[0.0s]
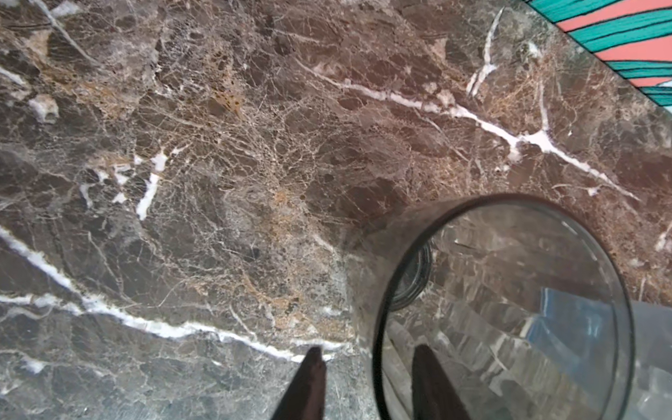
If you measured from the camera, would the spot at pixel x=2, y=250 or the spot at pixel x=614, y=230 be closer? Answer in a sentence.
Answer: I'd say the spot at pixel x=2, y=250.
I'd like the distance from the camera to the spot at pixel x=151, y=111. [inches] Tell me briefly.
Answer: Approximately 8.4 inches.
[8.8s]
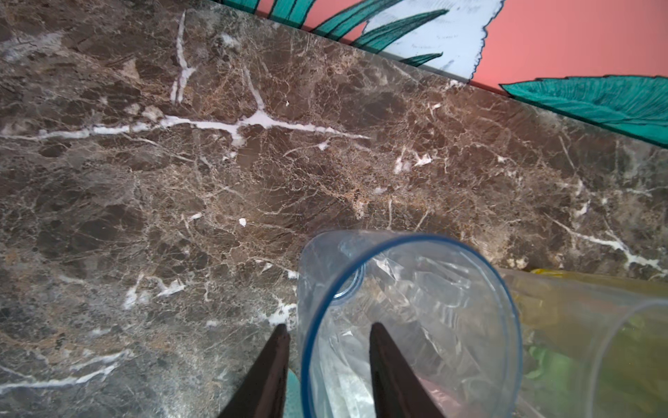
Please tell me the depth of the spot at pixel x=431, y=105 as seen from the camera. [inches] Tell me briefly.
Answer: Approximately 9.6 inches.
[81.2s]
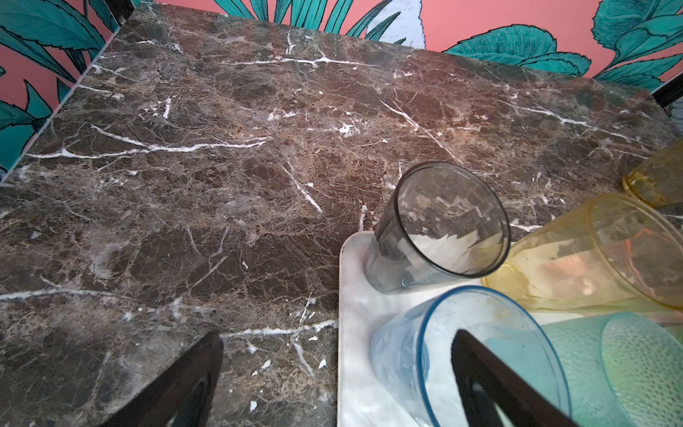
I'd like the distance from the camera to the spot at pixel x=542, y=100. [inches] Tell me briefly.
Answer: 19.0 inches or so.
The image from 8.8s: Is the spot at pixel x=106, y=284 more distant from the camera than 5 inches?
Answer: Yes.
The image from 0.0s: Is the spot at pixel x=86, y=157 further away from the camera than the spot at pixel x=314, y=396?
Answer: Yes.
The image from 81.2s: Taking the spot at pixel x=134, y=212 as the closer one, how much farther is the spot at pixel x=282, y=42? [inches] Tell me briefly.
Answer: Roughly 6.9 inches.
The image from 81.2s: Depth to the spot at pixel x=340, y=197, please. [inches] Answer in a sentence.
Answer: That's 12.8 inches.
